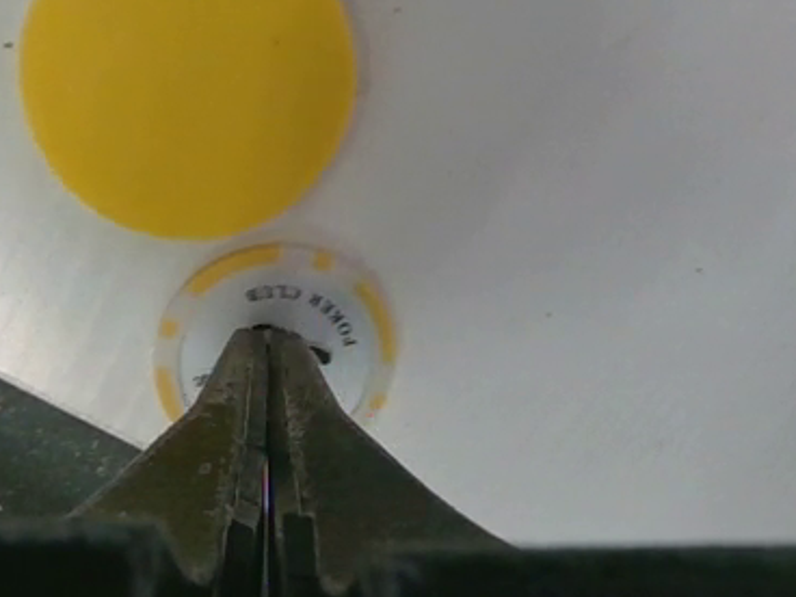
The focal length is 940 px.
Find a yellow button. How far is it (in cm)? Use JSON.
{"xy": [184, 33], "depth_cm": 13.7}
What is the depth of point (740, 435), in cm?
17.1
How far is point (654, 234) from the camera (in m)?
0.159
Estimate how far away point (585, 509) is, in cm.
17.2
